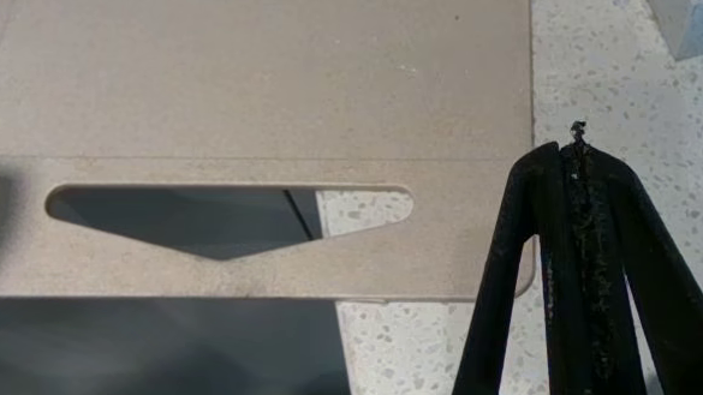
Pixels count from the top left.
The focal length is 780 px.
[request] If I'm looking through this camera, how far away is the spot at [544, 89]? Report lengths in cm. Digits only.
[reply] 32.3
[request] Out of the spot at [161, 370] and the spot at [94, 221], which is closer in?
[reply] spot at [94, 221]
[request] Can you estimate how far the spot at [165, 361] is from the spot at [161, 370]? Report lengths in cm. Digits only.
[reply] 2.8
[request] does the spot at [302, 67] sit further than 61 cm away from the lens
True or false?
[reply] false
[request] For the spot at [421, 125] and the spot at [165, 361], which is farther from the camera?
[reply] spot at [165, 361]
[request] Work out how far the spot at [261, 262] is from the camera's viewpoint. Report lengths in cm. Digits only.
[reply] 31.5
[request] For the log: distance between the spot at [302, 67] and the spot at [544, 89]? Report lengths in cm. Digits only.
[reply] 10.6
